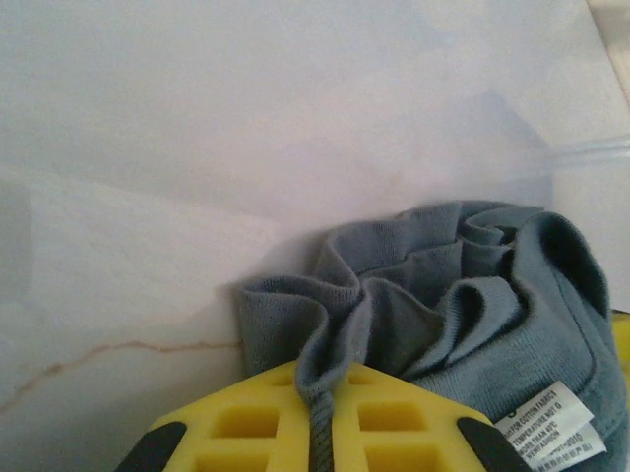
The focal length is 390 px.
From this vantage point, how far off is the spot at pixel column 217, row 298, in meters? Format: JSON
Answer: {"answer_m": 0.085}
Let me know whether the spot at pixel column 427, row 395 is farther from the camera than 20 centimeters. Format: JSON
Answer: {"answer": false}
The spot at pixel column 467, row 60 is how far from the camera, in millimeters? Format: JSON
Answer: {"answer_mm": 172}
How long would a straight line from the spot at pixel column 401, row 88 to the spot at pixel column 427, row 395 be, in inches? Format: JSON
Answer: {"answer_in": 4.1}
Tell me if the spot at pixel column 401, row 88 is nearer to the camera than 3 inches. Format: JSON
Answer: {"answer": false}
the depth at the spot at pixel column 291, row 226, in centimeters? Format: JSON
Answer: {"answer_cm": 10.0}
